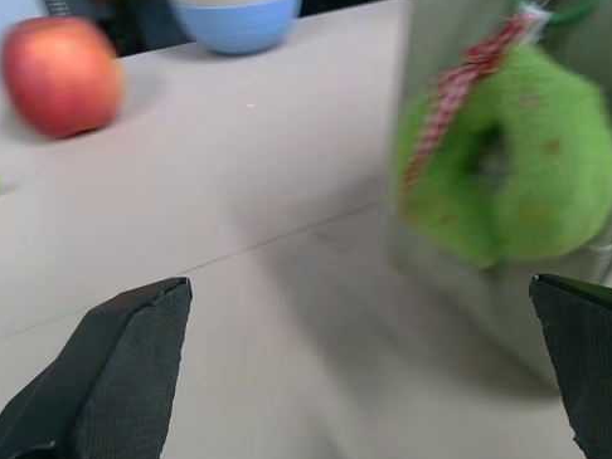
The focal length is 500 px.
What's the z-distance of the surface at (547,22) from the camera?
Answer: around 13.2 centimetres
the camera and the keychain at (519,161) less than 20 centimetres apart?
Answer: yes
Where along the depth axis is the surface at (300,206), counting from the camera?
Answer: around 30.6 centimetres
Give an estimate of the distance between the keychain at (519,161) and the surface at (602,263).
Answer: around 4.2 centimetres
